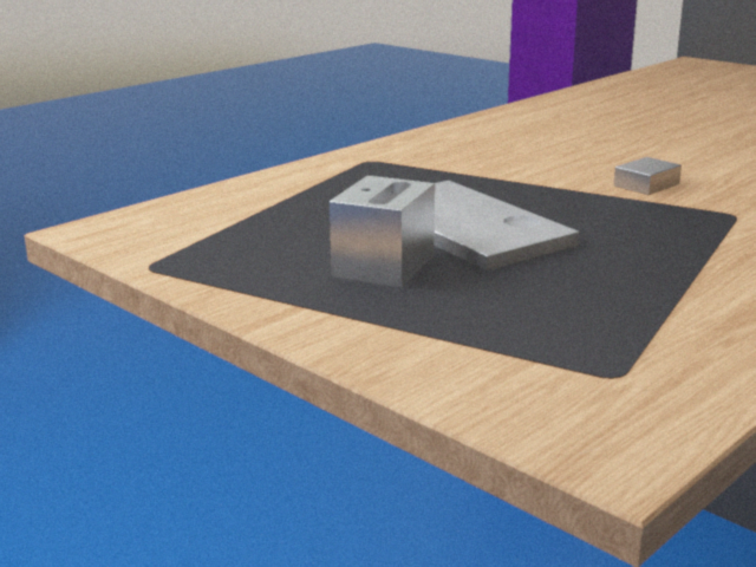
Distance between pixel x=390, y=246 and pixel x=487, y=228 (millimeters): 131
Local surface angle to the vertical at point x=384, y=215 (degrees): 0
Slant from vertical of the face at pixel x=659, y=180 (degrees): 1
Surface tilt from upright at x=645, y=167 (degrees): 89
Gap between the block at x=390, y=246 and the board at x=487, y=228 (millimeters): 15
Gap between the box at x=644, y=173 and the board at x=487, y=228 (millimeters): 155
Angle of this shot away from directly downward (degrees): 67
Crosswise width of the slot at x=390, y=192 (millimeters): 17
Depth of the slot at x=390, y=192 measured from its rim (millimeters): 10
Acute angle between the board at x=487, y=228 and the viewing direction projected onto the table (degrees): 33
